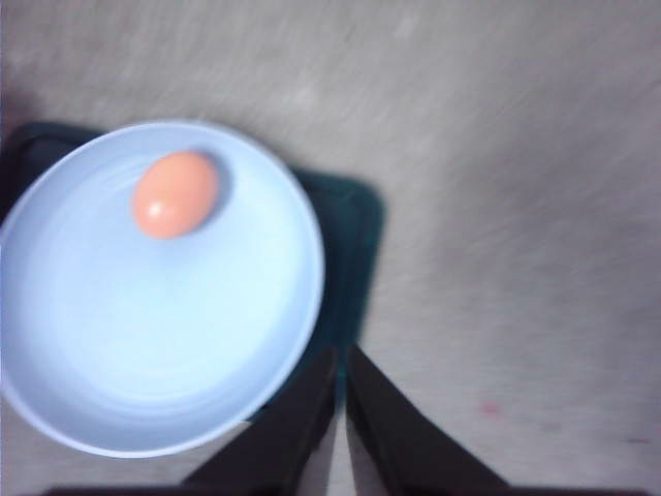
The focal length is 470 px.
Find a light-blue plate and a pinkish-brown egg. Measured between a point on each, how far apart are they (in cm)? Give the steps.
Light-blue plate: at (146, 343), depth ≈ 28.9 cm
Pinkish-brown egg: at (176, 193), depth ≈ 27.3 cm
Gap across the image ≈ 9.4 cm
Depth gap = 28.9 − 27.3 = 1.6 cm
Straight-line distance = √(gap across the image² + depth gap²) = √(9.4² + 1.6²) = 9.5 cm
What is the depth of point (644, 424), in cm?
28.4
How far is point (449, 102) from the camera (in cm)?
33.6
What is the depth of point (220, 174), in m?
0.303
